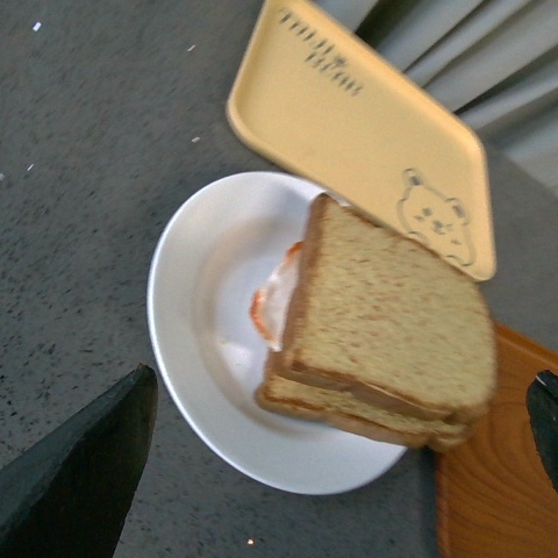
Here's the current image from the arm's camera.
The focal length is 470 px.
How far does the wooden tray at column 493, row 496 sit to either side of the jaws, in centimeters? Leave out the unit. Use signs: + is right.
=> 13.9
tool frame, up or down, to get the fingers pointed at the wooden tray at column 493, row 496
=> down
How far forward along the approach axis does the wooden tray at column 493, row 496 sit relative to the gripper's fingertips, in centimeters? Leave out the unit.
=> 14.4
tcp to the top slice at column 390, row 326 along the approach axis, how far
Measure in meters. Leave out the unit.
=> 0.143
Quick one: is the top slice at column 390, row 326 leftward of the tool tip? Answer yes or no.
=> No.
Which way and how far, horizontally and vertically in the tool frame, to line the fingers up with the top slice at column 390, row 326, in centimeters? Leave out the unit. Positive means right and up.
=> 4.4, -8.5
